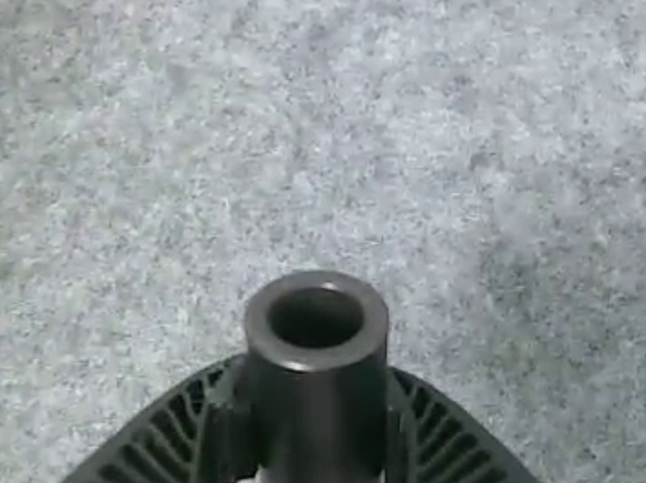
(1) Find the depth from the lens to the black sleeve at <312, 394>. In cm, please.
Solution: 11.0 centimeters
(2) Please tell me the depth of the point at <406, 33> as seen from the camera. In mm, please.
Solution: 248 millimeters
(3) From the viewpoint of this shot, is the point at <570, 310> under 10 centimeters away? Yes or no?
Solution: No
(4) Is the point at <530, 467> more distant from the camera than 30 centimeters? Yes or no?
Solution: No
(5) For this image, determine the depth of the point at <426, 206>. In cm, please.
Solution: 22.9 centimeters
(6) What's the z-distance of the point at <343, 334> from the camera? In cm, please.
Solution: 12.4 centimeters
